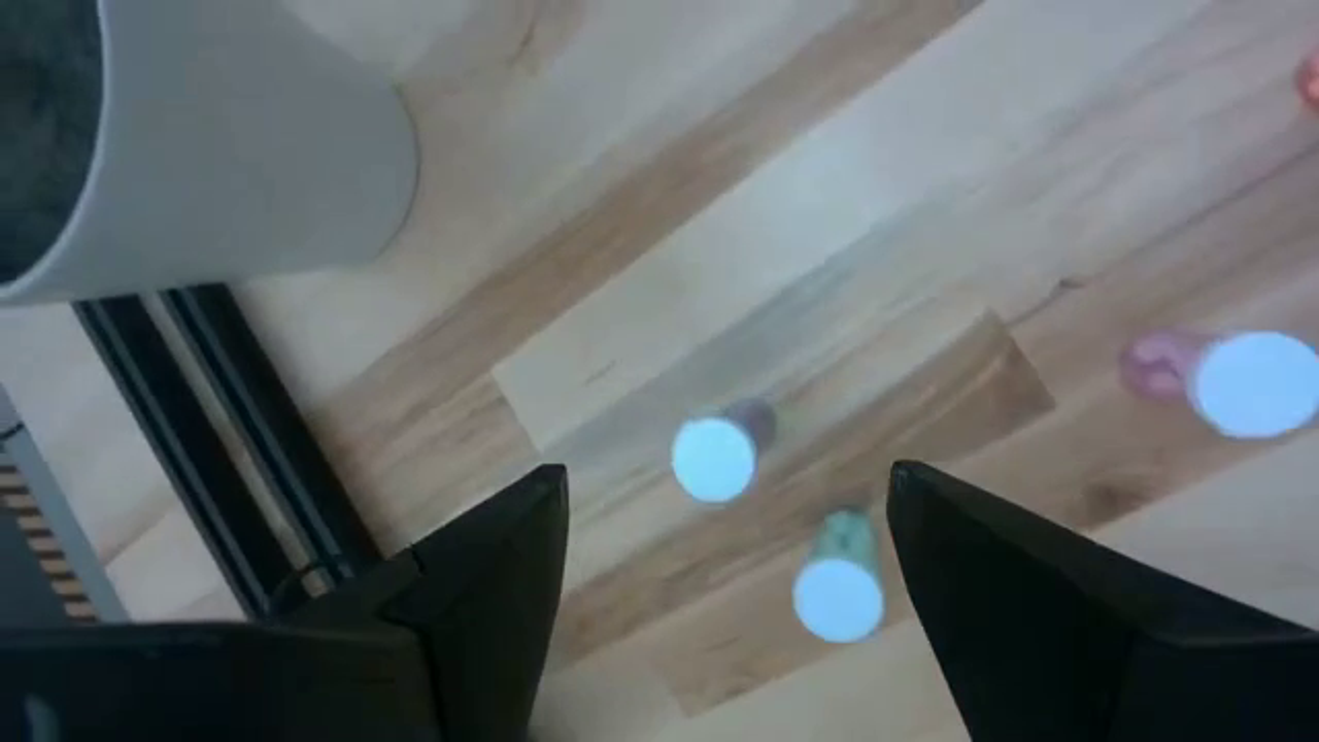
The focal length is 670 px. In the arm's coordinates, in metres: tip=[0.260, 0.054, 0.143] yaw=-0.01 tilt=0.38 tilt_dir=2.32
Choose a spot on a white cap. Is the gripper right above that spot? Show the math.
White cap: pixel (1252, 390)
Where the gripper would land: (802, 397)
Offset right in the image ≈ 0.115 m
Offset up in the image ≈ 0.011 m
Image right, in the arm's axes = (cos(yaw), sin(yaw)) = (cos(-0.01), sin(-0.01)) = (1.000, -0.010)
Image up, in the arm's axes = (-sin(yaw), cos(yaw)) = (0.010, 1.000)
Move = offset right · image right + offset up · image up = 0.115 · (1.000, -0.010) + 0.011 · (0.010, 1.000) = (0.115, 0.010) m
Goal = tip + move = (0.260, 0.054) + (0.115, 0.010) = (0.375, 0.064) m
Length of the move = √(0.115² + 0.010²) = 0.115 m
Lined up (within 0.02 m)? 0.115 ≥ 0.02, so no
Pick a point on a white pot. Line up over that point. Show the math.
White pot: pixel (254, 172)
Where the gripper would land: (802, 397)
Offset right in the image ≈ -0.169 m
Offset up in the image ≈ 0.079 m
Image right, in the arm's axes = (cos(yaw), sin(yaw)) = (cos(-0.01), sin(-0.01)) = (1.000, -0.010)
Image up, in the arm's axes = (-sin(yaw), cos(yaw)) = (0.010, 1.000)
Move = offset right · image right + offset up · image up = -0.169 · (1.000, -0.010) + 0.079 · (0.010, 1.000) = (-0.168, 0.081) m
Goal = tip + move = (0.260, 0.054) + (-0.168, 0.081) = (0.092, 0.135) m
Length of the move = √((-0.168)² + 0.081²) = 0.187 m
Lined up before moving (within 0.02 m)? 0.187 ≥ 0.02, so no
